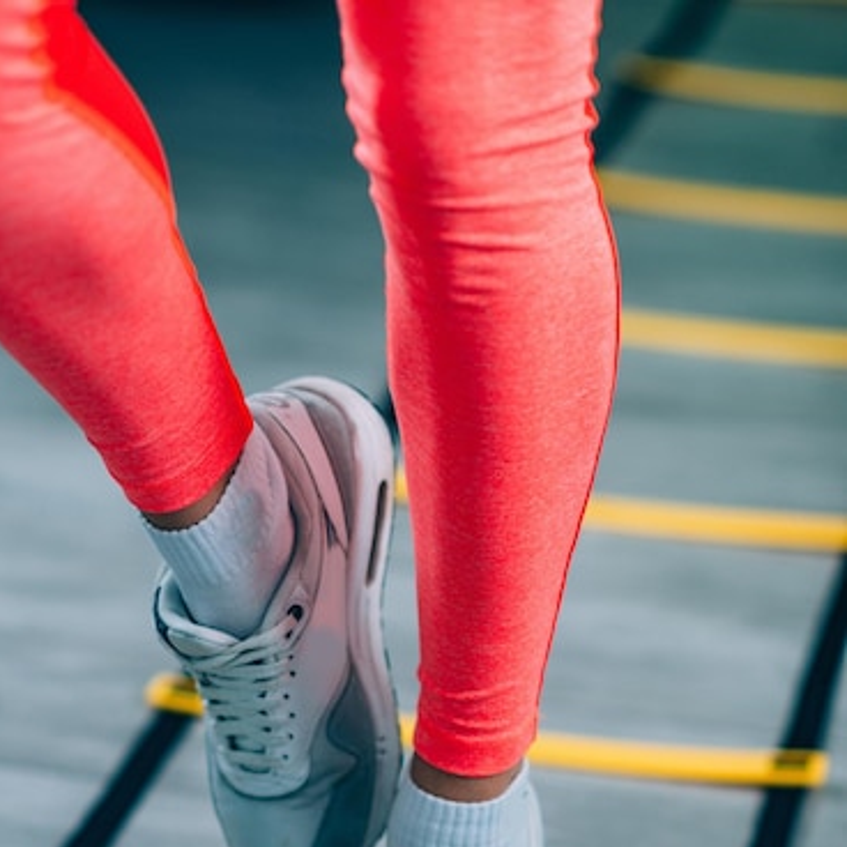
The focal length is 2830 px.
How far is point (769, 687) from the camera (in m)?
1.889
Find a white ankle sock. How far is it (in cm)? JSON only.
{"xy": [235, 544], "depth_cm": 136.3}
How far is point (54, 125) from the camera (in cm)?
121.5
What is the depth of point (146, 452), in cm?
130.4
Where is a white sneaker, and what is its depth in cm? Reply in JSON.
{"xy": [307, 661], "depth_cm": 144.6}
